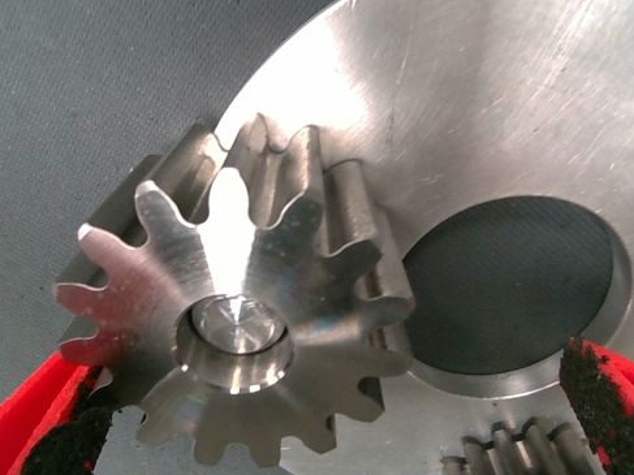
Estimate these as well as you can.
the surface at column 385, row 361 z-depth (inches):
2.9
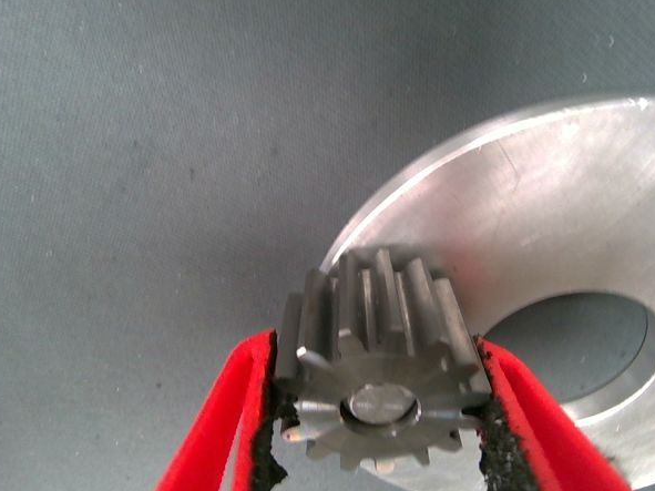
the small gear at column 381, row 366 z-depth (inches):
3.0
